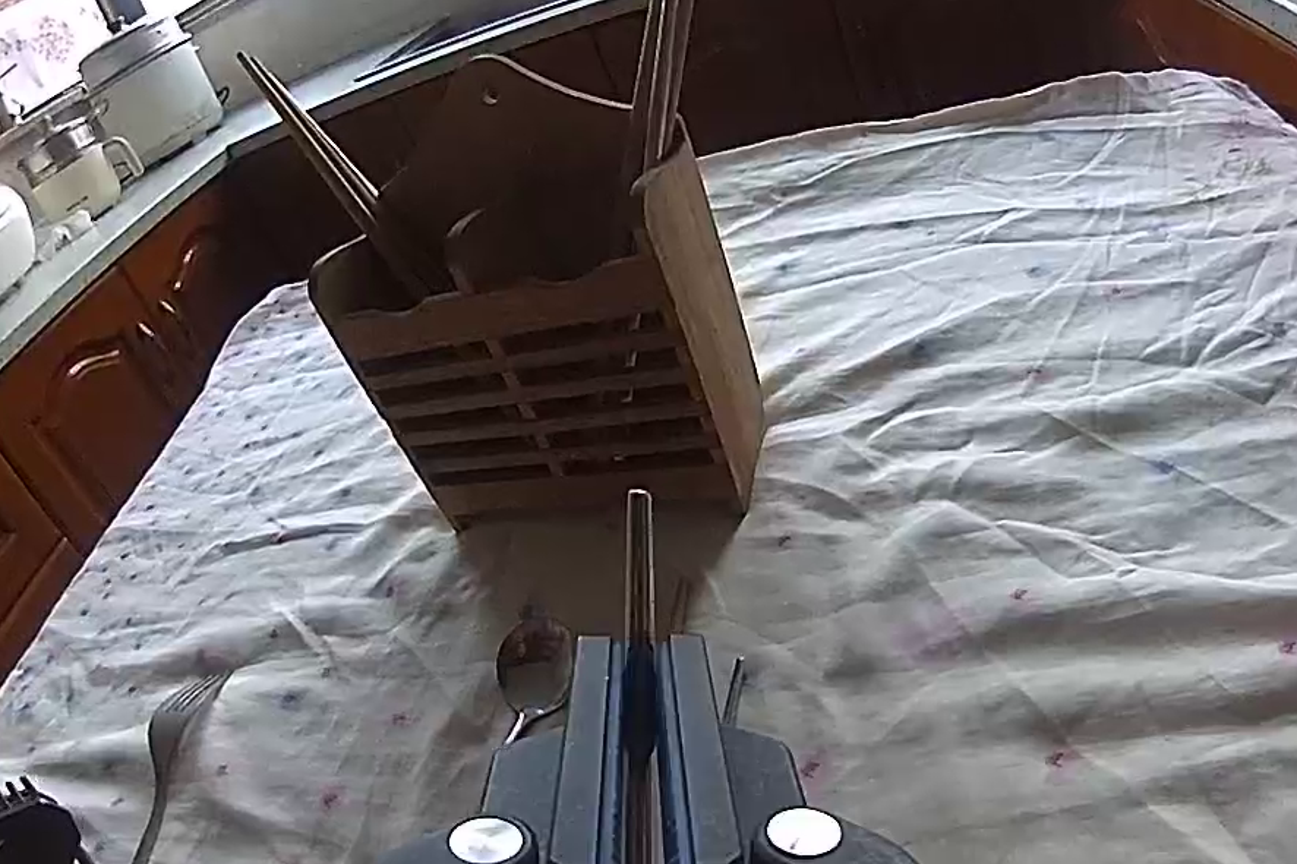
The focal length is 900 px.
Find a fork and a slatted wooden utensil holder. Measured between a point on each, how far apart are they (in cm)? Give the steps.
Fork: pixel (182, 708), depth ≈ 34.4 cm
Slatted wooden utensil holder: pixel (555, 391), depth ≈ 32.2 cm
Offset across the image ≈ 21.5 cm
Depth offset = 34.4 - 32.2 = 2.2 cm
Straight-line distance = sqrt(offset across the image^2 + depth offset^2) = sqrt(21.5^2 + 2.2^2) = 21.6 cm
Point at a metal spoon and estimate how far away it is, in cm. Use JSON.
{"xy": [539, 655], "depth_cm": 29.8}
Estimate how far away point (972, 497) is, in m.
0.30
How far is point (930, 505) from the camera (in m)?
0.30
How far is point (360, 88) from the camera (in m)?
1.30
